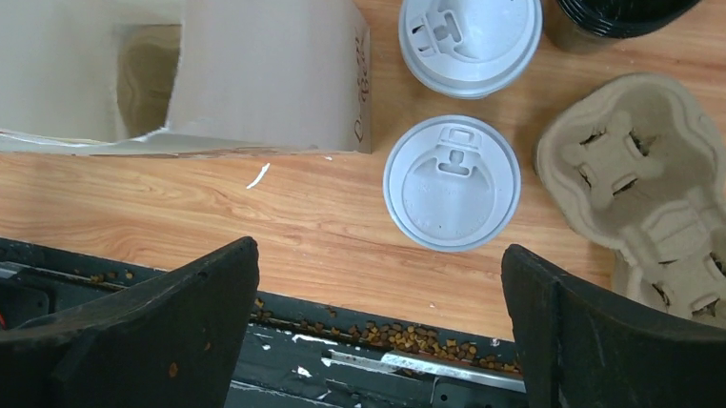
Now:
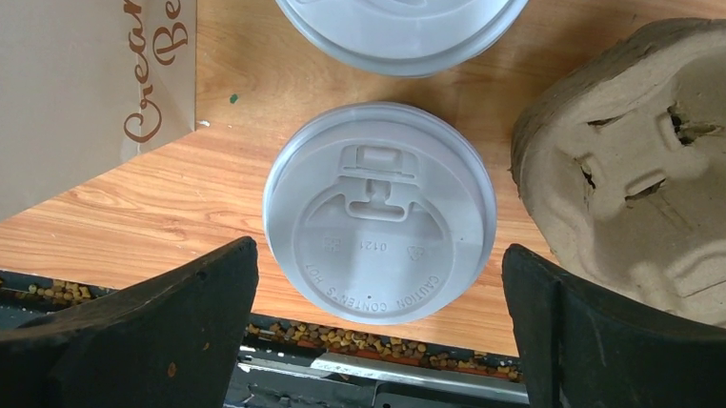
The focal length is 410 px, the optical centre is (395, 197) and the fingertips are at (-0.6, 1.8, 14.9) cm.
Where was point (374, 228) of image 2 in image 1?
[450, 180]
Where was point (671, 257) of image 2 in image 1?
[642, 216]
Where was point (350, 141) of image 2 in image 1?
[446, 125]
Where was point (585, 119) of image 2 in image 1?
[572, 127]
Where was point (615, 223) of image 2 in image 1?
[608, 210]
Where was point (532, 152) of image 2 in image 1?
[542, 145]
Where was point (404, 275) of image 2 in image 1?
[463, 213]
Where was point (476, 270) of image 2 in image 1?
[506, 214]
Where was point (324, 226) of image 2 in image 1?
[421, 176]
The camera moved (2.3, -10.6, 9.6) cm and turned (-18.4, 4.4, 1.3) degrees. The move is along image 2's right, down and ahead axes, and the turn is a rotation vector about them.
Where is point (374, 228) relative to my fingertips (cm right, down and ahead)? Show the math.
In image 1: (450, 180)
Lens distortion: small
Corrected for the turn = (450, 180) rotated by (18.4, -4.4, -1.3) degrees = (419, 41)
Parallax in y = 41 - 228 = -187 px
Pixels from centre = 41 - 197 = -156 px
Depth = (focal length * move down - pixels from centre * move ahead) / parallax = (410 * (-10.6) - (-156) * 9.6) / (-187) = (-4346 - (-1497.6)) / (-187) = -2848.4 / (-187) = 15.2 cm
Right of the camera = (x - centre x) * depth / focal length = (374 - 395) * 15.2 / 410 = -0.8 cm
Down from the camera = (y - centre y) * depth / focal length = (228 - 197) * 15.2 / 410 = 1.1 cm
Offset = (right, down, depth) - fingertips = (-0.8, 1.1, 15.2) - (-0.6, 1.8, 14.9) = (-0.2, -0.7, 0.3) cm
Is that point where the fingertips would close? maybe
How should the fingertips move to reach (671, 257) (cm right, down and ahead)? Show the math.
In image 1: (642, 216)
Lens distortion: small
Corrected for the turn = (642, 216) rotated by (18.4, -4.4, -1.3) degrees = (608, 78)
Parallax in y = 78 - 257 = -179 px
Pixels from centre = 78 - 197 = -119 px
Depth = (focal length * move down - pixels from centre * move ahead) / parallax = (410 * (-10.6) - (-119) * 9.6) / (-179) = (-4346 - (-1142.4)) / (-179) = -3203.6 / (-179) = 17.9 cm
Right of the camera: about 12.2 cm
Down from the camera: about 2.7 cm
Offset = (right, down, depth) - fingertips = (12.2, 2.7, 17.9) - (-0.6, 1.8, 14.9) = (12.8, 0.9, 3.0) cm
Is that point where the fingertips would close? no
